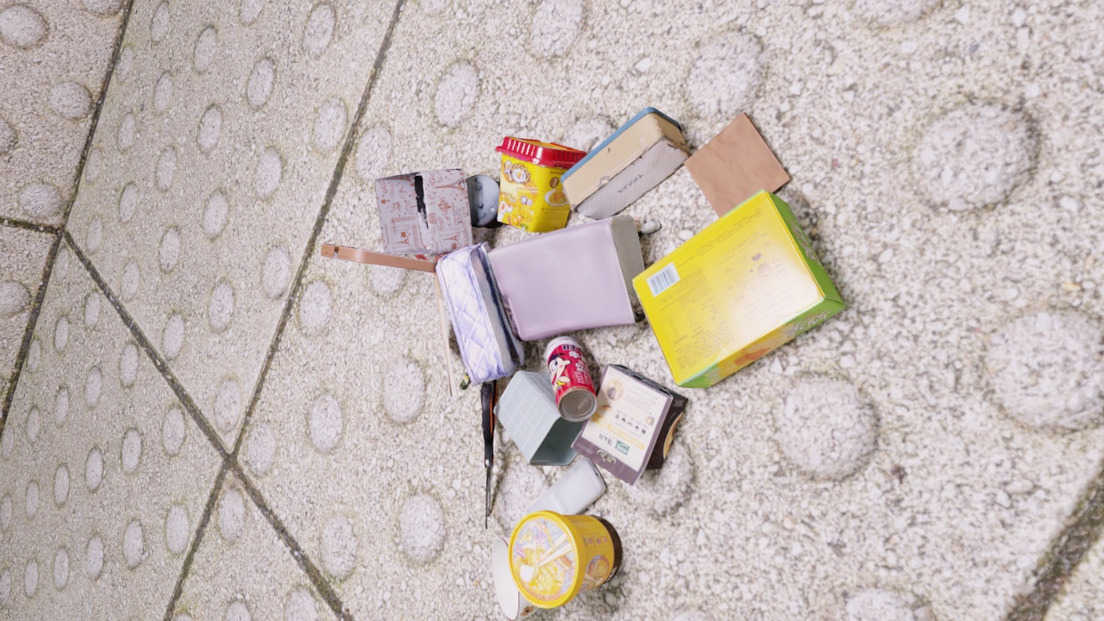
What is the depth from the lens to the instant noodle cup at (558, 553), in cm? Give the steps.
Opposite edges: (507, 557), (622, 557)
Actual size across the line of sight ≈ 15.0 cm
Apparent size = 622 - 507 = 115 px
Focal length ≈ 790 px
Depth = focal length × actual size / apparent size = 790 × 15.0 / 115 = 103.0 cm
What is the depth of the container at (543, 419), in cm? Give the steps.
Opposite edges: (510, 379), (572, 461)
Actual size across the line of sight ≈ 14.5 cm
Apparent size = √((572 - 510)² + (461 - 379)²) = 103 px
Depth = focal length × actual size / apparent size = 790 × 14.5 / 103 = 111.2 cm
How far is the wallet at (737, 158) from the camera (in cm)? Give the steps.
Opposite edges: (729, 123), (775, 191)
Actual size across the line of sight ≈ 10.4 cm
Apparent size = √((775 - 729)² + (191 - 123)²) = 82 px
Depth = focal length × actual size / apparent size = 790 × 10.4 / 82 = 100.2 cm
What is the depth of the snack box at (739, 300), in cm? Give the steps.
Opposite edges: (654, 335), (811, 245)
Actual size across the line of sight ≈ 21.8 cm
Apparent size = √((811 - 654)² + (335 - 245)²) = 181 px
Depth = focal length × actual size / apparent size = 790 × 21.8 / 181 = 95.1 cm
